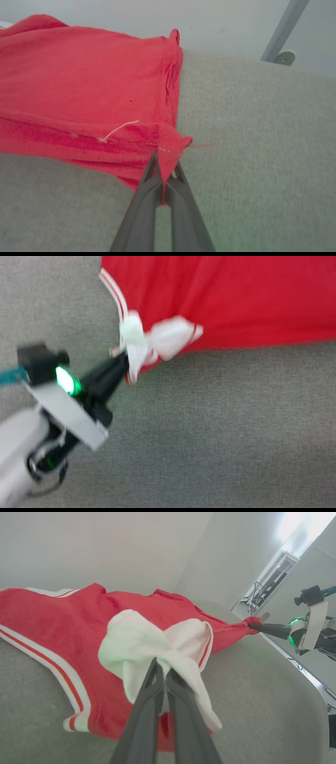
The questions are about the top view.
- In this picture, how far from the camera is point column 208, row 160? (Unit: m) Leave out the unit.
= 0.16
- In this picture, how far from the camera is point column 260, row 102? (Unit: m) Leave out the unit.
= 0.21
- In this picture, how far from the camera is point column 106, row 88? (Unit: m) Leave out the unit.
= 0.20
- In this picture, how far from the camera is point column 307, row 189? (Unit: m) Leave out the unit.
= 0.16
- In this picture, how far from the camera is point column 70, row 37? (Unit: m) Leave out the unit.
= 0.25
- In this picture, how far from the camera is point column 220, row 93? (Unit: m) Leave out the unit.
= 0.21
